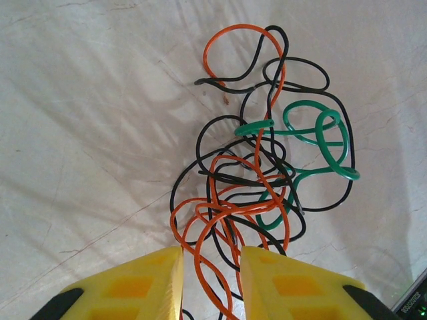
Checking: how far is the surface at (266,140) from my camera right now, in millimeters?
157 millimeters.
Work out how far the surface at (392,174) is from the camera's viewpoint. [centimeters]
26.1 centimeters.
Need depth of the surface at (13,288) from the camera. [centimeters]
10.4 centimeters.
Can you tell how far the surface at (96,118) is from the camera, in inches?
4.3 inches.
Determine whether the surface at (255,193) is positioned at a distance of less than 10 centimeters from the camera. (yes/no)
No.
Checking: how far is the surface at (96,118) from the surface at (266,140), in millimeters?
95 millimeters.
